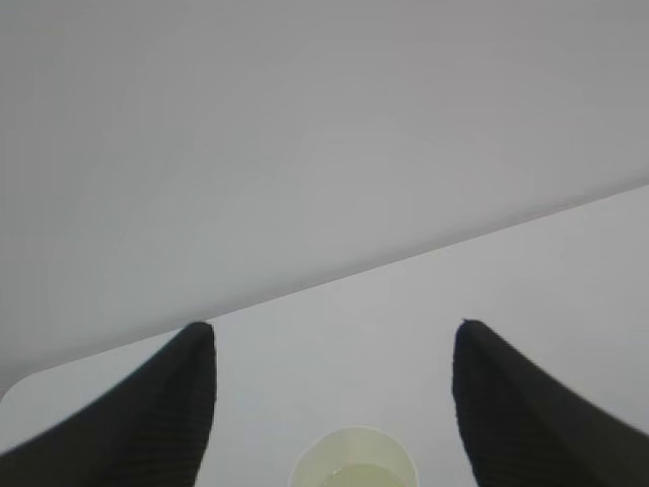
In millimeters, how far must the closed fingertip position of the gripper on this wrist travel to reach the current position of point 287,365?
381

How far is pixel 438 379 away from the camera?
43.3 centimetres

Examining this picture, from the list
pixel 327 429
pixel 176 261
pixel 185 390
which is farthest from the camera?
pixel 176 261

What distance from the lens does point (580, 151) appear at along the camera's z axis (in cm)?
60.6

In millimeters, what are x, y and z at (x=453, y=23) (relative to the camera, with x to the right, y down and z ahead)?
(122, -192, 475)

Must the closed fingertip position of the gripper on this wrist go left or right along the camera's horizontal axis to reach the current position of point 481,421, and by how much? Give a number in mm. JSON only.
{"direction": "right", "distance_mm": 29}

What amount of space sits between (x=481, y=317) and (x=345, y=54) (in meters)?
0.283

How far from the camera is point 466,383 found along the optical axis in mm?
109

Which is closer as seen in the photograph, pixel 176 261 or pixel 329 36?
pixel 329 36

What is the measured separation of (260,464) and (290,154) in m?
0.283

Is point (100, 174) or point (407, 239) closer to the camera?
point (100, 174)

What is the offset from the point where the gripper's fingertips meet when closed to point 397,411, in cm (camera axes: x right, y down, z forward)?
(5.7, 12.0, 29.2)

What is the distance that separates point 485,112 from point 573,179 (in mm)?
176

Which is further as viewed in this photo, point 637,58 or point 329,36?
point 637,58

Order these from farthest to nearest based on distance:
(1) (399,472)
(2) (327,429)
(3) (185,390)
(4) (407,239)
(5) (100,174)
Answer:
(4) (407,239)
(5) (100,174)
(2) (327,429)
(1) (399,472)
(3) (185,390)

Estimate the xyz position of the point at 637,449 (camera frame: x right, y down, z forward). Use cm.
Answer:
(4.3, 3.0, 6.8)

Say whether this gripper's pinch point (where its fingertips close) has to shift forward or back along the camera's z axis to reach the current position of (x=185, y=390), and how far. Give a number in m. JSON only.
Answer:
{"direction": "back", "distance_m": 0.024}

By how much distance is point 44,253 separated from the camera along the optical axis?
50.0 centimetres

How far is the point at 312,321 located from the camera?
0.535 meters

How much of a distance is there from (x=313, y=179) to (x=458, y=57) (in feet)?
0.617

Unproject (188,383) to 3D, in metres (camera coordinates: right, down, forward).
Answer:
(-0.027, 0.031, 0.099)

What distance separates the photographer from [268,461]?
1.298ft

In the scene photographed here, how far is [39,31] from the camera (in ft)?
1.291

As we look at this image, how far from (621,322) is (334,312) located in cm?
27.0

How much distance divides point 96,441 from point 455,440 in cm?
35.9

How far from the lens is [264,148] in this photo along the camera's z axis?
0.495 metres

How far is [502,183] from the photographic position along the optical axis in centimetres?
60.1
